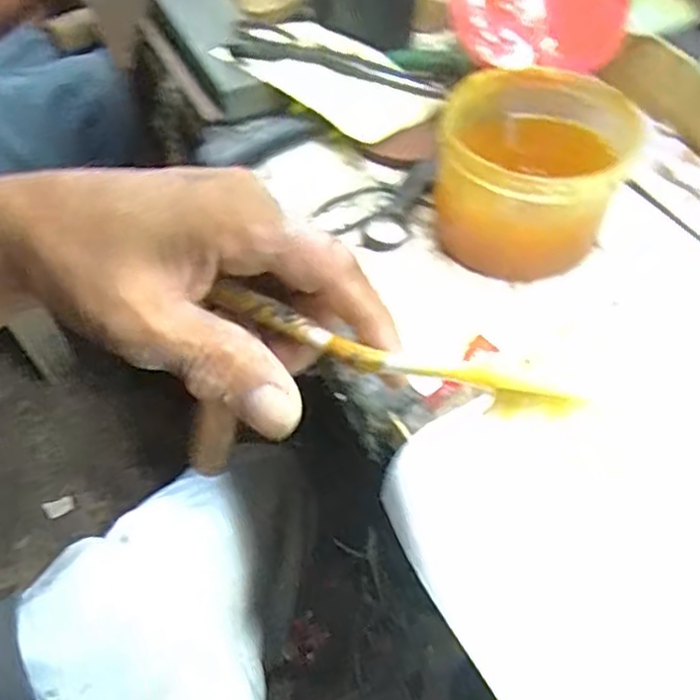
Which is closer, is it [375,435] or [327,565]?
[375,435]

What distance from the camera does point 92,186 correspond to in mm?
241

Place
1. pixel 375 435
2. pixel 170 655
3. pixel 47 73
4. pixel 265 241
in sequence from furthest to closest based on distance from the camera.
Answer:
pixel 47 73 > pixel 170 655 > pixel 375 435 > pixel 265 241

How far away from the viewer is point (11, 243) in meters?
0.237

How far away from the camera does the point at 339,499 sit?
101.8 cm

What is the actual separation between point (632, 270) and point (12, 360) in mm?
1147

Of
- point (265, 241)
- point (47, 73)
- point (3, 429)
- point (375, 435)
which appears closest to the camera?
point (265, 241)

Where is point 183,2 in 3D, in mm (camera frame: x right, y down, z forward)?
(-160, -333, 660)

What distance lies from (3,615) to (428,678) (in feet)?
2.155

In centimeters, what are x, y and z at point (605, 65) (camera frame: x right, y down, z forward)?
(17.8, -19.8, 49.0)

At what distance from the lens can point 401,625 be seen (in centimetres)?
97.4

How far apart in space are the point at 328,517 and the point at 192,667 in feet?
1.856

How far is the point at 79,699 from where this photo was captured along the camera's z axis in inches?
16.68

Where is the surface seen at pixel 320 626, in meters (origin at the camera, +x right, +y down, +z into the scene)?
(-0.042, 0.398, 0.977)

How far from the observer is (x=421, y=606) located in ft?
3.210

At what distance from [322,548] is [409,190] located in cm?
66.2

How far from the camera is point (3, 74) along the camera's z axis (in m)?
0.915

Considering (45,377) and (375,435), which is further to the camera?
(45,377)

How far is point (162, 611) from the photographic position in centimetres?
45.9

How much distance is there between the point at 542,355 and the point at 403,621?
0.690 meters

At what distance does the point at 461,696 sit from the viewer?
920 mm

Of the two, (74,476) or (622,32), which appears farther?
(74,476)

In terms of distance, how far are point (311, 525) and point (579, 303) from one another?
0.676m
